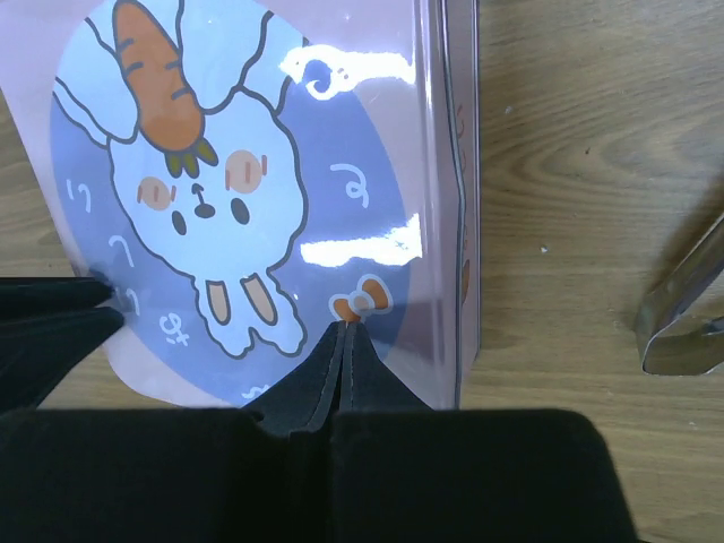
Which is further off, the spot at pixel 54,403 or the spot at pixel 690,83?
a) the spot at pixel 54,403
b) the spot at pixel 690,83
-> a
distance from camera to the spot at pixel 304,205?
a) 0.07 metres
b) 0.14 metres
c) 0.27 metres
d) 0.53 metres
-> b
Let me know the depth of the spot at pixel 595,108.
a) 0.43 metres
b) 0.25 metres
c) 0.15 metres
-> c
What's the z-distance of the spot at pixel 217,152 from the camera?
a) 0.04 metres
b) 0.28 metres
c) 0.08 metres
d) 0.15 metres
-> d
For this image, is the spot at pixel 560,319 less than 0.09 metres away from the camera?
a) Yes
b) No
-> b
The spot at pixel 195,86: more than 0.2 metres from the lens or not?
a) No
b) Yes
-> a
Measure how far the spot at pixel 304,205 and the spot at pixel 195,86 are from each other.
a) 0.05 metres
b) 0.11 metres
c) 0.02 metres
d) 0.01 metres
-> a
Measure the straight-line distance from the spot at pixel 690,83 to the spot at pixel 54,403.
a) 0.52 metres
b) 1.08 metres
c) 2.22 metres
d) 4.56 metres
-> a
